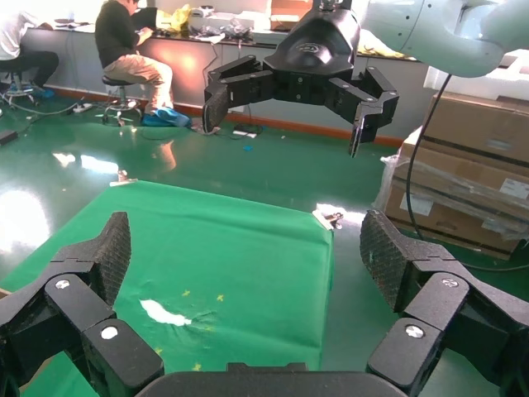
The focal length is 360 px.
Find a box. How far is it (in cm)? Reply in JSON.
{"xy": [511, 136], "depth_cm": 157.5}
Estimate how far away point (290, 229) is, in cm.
82.8
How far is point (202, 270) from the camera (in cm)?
71.4
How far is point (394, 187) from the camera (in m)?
1.916
